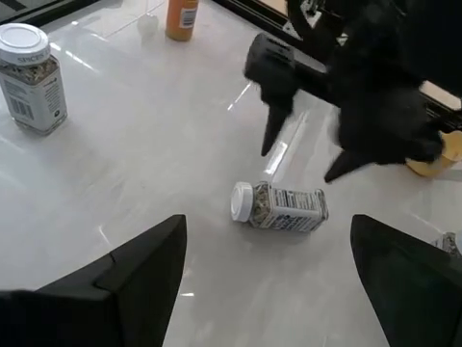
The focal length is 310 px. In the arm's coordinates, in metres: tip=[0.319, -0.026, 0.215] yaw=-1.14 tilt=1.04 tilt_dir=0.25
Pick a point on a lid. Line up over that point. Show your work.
Lid: pixel (20, 41)
Going straight down, the gripper lands at: (180, 345)
Gap right in the image ~ -0.189 m
Gap up in the image ~ 0.213 m
Image right, in the arm's axes = (cos(yaw), sin(yaw)) = (cos(-1.14), sin(-1.14)) = (0.418, -0.909)
Image up, in the arm's axes = (-sin(yaw), cos(yaw)) = (0.909, 0.418)
Move = gap right * image right + gap up * image up = -0.189 * (0.418, -0.909) + 0.213 * (0.909, 0.418) = (0.115, 0.261) m
Target = tip + move = (0.319, -0.026) + (0.115, 0.261) = (0.434, 0.235) m
Distance to move = sqrt(0.115**2 + 0.261**2) = 0.285 m
Lined up already (within 0.02 m)? 0.285 >= 0.02, so no
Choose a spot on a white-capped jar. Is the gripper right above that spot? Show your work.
White-capped jar: pixel (26, 66)
Going straight down, the gripper lands at: (180, 345)
Gap right in the image ~ -0.182 m
Gap up in the image ~ 0.202 m
Image right, in the arm's axes = (cos(yaw), sin(yaw)) = (cos(-1.14), sin(-1.14)) = (0.418, -0.909)
Image up, in the arm's axes = (-sin(yaw), cos(yaw)) = (0.909, 0.418)
Move = gap right * image right + gap up * image up = -0.182 * (0.418, -0.909) + 0.202 * (0.909, 0.418) = (0.108, 0.250) m
Target = tip + move = (0.319, -0.026) + (0.108, 0.250) = (0.427, 0.224) m
Distance to move = sqrt(0.108**2 + 0.250**2) = 0.272 m
Lined up (within 0.02 m)? 0.272 >= 0.02, so no
